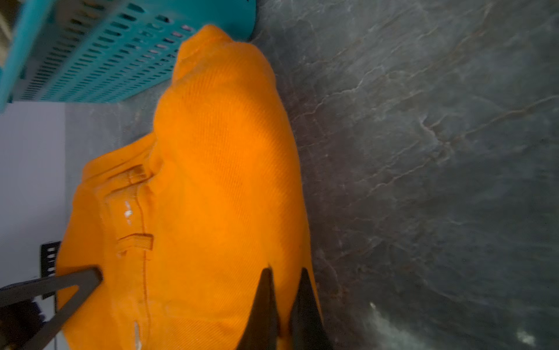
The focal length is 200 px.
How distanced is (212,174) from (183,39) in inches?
3.50

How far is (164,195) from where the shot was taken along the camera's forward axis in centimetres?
14.9

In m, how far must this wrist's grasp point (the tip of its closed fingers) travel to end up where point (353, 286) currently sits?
0.04

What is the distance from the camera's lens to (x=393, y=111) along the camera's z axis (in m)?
0.10

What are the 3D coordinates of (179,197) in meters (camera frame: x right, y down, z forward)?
(-0.068, 0.016, 0.135)

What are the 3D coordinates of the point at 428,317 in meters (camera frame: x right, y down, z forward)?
(0.068, 0.061, 0.089)

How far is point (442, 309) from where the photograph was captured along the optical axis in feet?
0.28

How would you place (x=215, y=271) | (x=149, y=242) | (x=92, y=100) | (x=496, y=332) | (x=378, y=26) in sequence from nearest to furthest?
(x=496, y=332) < (x=378, y=26) < (x=215, y=271) < (x=149, y=242) < (x=92, y=100)

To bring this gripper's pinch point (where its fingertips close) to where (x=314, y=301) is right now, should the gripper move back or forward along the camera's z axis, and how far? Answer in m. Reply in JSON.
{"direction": "back", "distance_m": 0.022}

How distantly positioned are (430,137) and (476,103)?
0.064ft

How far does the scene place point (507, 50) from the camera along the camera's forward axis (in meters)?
0.08

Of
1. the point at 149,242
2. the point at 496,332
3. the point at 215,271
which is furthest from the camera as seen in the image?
the point at 149,242

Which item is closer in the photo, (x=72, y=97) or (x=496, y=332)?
(x=496, y=332)

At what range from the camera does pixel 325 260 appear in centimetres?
11.5

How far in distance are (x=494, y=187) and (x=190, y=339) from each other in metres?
0.18

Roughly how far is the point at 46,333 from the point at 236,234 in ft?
0.65

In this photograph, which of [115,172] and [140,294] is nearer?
[140,294]

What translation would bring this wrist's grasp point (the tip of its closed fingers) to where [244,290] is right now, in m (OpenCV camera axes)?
(-0.020, 0.013, 0.018)

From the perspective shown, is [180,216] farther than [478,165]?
Yes

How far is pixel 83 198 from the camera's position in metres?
0.20

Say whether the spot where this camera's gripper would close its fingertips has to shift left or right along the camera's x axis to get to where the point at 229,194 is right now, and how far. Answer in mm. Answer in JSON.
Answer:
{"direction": "left", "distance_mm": 25}

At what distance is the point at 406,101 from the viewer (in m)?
0.09

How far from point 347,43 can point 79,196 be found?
0.28 metres

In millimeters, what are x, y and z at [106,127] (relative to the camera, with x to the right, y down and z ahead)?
(-265, -66, 300)

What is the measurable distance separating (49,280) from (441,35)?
312 mm

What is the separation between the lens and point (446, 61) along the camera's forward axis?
0.09 m

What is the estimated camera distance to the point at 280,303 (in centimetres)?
7.4
